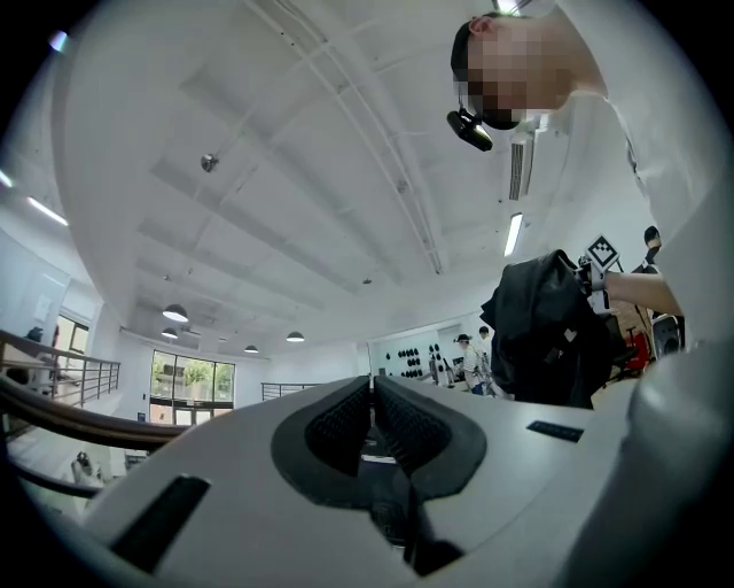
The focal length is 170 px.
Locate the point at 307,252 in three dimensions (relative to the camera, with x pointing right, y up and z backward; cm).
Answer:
(-131.8, 89.2, -358.6)

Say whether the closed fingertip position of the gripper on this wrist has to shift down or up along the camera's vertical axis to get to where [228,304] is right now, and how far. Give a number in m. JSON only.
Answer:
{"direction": "down", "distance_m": 0.293}

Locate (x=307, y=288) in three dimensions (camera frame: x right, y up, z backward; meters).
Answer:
(-1.743, 0.126, -4.807)

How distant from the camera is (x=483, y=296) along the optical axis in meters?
3.864

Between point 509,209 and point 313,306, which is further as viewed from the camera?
point 313,306

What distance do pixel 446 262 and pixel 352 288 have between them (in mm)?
2725

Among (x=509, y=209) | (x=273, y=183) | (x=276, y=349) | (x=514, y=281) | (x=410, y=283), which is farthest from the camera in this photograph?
(x=276, y=349)

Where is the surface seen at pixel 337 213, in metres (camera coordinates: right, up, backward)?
(-0.523, 1.354, -2.746)

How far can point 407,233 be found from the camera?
331.8cm

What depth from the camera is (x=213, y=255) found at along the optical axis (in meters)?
3.004

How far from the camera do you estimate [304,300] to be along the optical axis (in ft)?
16.745

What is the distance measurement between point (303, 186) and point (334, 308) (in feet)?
13.567

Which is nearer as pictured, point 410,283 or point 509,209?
point 509,209

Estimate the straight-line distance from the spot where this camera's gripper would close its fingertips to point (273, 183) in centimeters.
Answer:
293.8

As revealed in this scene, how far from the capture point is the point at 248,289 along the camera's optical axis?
4.207m

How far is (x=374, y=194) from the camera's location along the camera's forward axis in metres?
2.492

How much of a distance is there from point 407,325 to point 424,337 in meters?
1.347

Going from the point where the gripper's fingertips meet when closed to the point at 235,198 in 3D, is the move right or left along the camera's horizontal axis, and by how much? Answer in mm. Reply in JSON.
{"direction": "left", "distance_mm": 2110}

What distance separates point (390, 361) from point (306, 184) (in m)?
5.602

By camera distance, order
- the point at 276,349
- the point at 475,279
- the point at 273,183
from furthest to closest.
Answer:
the point at 276,349, the point at 475,279, the point at 273,183

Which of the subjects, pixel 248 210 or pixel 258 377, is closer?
pixel 248 210

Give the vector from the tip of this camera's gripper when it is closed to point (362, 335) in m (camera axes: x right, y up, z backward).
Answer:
(-0.181, -1.220, -4.955)

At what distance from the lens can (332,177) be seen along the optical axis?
216.7 centimetres

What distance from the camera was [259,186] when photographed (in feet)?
6.843

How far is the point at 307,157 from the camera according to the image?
6.080 feet

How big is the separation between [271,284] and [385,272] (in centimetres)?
304.0

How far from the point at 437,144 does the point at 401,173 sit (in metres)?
0.609
